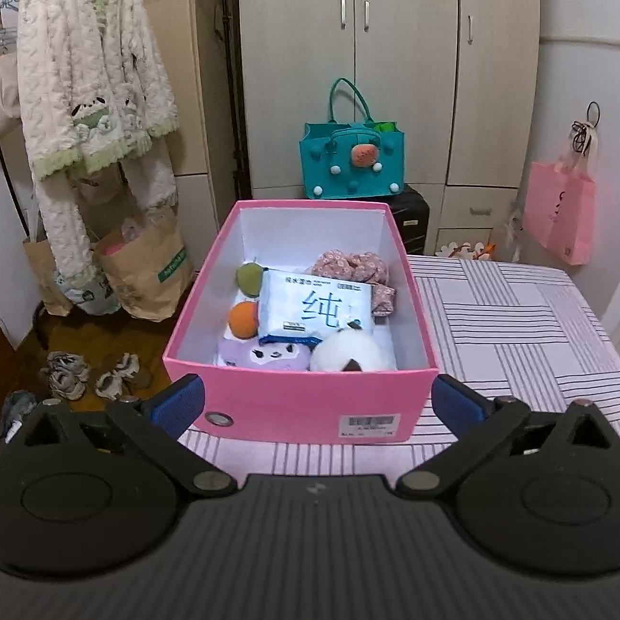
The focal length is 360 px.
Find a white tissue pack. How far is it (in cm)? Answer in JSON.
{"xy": [315, 305], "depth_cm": 37.4}
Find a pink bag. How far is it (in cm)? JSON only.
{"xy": [559, 215], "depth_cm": 90.4}
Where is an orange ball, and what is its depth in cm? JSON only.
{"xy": [243, 319], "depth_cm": 39.9}
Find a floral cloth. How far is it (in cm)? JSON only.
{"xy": [353, 264], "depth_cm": 41.3}
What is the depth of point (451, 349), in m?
0.401
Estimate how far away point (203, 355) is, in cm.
33.4
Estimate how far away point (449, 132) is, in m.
1.090
